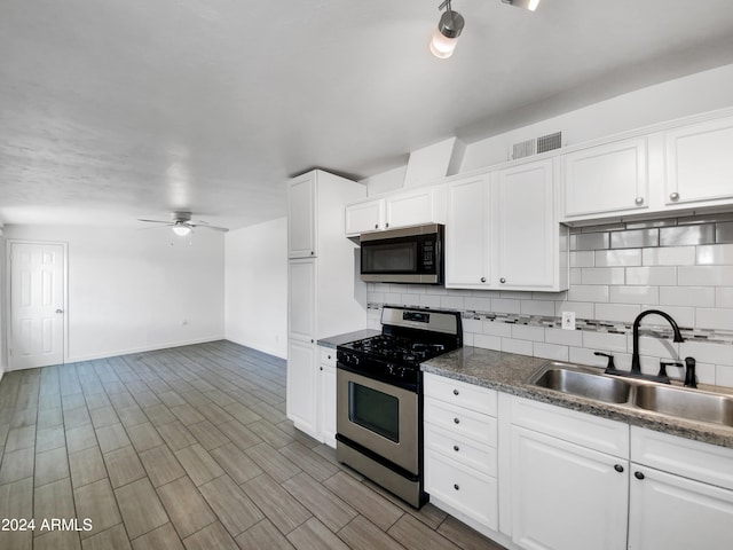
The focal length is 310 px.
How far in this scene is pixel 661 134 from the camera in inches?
59.2

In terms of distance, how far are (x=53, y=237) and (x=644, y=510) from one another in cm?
801

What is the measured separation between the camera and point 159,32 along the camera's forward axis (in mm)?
1288

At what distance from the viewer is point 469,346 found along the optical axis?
8.11 ft

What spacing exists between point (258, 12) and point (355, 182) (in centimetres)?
198

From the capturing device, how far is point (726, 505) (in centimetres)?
115

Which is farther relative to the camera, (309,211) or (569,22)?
(309,211)

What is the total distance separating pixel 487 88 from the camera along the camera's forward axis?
5.74 feet

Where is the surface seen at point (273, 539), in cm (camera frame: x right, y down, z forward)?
(-55, 157, 182)

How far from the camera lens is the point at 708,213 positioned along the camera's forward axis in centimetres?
160

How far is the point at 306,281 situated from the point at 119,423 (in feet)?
8.45

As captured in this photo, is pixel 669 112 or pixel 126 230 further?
pixel 126 230

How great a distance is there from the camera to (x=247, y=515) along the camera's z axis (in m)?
2.01

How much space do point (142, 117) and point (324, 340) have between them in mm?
2073

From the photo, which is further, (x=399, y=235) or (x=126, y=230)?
(x=126, y=230)

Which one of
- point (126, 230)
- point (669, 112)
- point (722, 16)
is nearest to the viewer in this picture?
point (722, 16)

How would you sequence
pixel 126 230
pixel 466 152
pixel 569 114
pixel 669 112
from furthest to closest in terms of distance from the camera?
pixel 126 230
pixel 466 152
pixel 569 114
pixel 669 112

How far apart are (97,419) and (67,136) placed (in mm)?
2907

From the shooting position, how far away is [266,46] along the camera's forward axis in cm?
140

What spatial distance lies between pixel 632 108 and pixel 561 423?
1.84m

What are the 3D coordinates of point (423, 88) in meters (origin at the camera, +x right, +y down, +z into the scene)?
(0.32, -1.05, 1.74)

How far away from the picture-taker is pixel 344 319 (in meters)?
3.02

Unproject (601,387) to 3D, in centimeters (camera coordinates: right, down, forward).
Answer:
(137, 66, 179)
